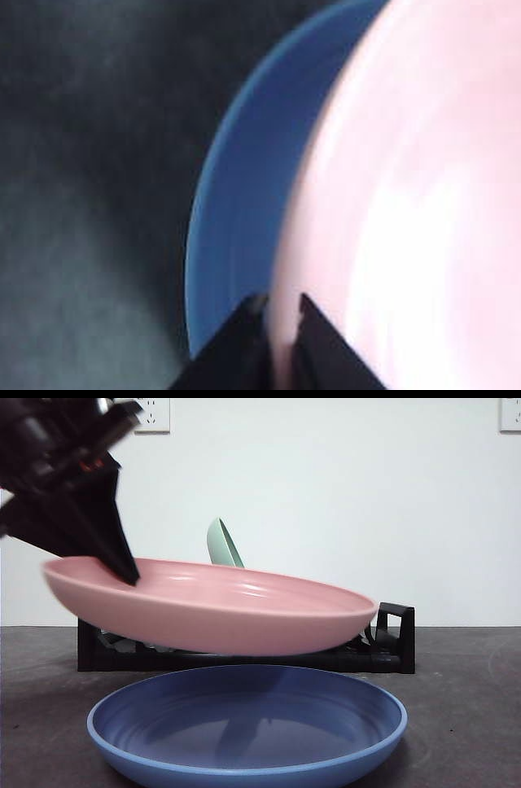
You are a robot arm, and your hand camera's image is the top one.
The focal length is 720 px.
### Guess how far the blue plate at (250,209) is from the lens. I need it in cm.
22.4 cm.

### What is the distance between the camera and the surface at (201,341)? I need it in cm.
21.3 cm.

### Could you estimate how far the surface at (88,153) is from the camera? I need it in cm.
23.0 cm.

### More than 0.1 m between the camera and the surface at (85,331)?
Yep.

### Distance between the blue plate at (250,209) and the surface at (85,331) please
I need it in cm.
6.2 cm.

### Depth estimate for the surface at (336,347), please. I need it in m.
0.103 m.

